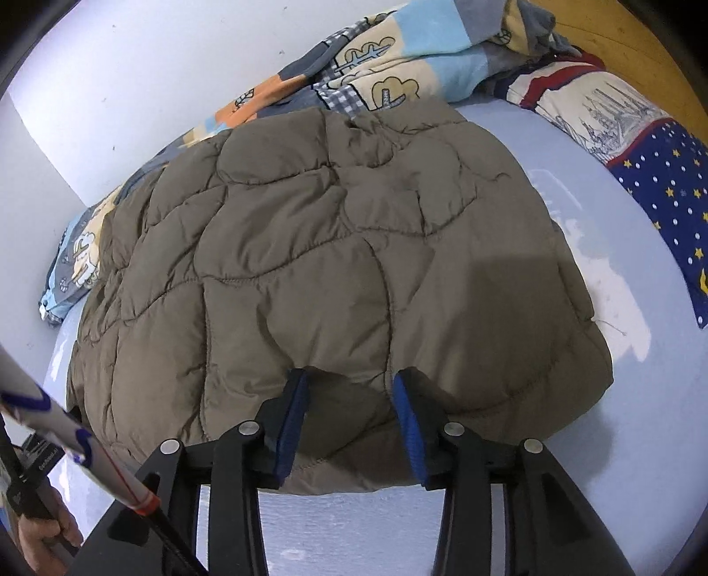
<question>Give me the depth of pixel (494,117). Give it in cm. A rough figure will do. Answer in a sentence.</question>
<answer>Pixel (494,117) has a depth from the camera of 33 cm.</answer>
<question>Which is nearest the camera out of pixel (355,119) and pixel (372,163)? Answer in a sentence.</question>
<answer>Between pixel (355,119) and pixel (372,163), the lens is nearest to pixel (372,163).</answer>
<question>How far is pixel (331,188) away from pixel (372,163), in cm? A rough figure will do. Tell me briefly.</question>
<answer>Straight-line distance, pixel (331,188) to pixel (372,163): 4 cm.</answer>
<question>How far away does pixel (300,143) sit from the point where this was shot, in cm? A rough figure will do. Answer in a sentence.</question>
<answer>The distance from the camera to pixel (300,143) is 19 cm.</answer>
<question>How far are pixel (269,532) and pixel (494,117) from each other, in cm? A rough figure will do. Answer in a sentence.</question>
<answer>The real-world distance between pixel (269,532) and pixel (494,117) is approximately 60 cm.</answer>
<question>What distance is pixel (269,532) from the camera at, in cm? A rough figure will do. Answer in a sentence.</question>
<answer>Relative to the camera, pixel (269,532) sits at a depth of 14 cm.</answer>
